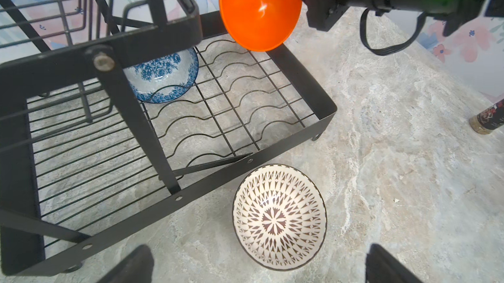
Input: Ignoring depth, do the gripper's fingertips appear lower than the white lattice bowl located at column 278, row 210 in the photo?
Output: yes
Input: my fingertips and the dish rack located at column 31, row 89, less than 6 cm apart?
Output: no
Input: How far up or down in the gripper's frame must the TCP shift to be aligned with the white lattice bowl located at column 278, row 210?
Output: down 14.5 cm
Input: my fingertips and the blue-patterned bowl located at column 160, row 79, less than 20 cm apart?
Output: no
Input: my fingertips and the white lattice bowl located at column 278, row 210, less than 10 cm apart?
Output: no
